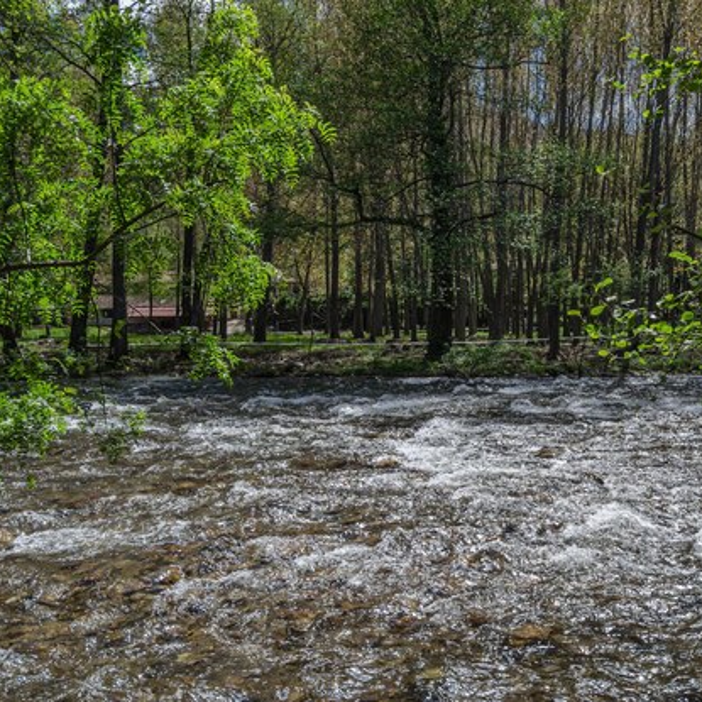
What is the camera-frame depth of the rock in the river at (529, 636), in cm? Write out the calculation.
Edge pixels: (508, 637), (556, 629)
Actual size across the line of sight: about 37.5 cm
Apparent size = sqrt((556 - 508)^2 + (637 - 629)^2) = 49 px
Focal length: about 650 px
Distance = focal length * actual size / apparent size = 650 * 37.5 / 49 = 497.4 cm
